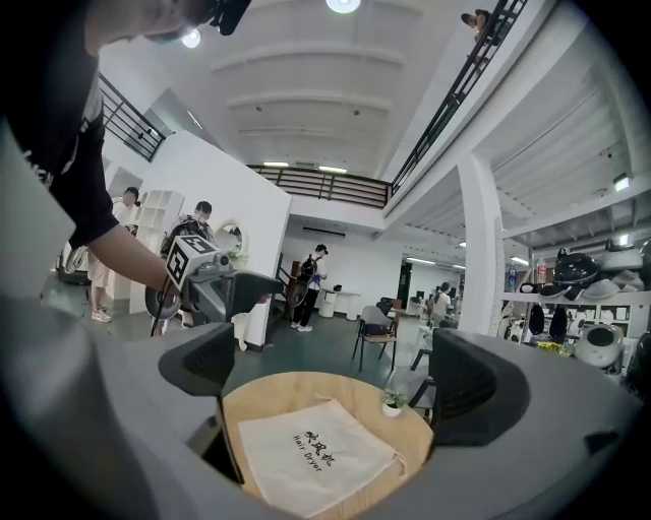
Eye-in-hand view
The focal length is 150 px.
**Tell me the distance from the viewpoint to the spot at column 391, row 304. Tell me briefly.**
Approximately 3.70 meters.

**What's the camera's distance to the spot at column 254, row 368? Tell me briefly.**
It's 1.34 meters away.

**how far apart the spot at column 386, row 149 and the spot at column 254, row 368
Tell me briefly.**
roughly 5.81 meters

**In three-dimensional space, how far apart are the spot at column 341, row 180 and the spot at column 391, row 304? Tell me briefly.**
My estimate is 3.37 meters.

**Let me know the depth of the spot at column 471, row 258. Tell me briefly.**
I'd say 0.94 meters.

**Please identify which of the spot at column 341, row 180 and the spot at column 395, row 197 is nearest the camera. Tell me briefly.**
Should be the spot at column 395, row 197.

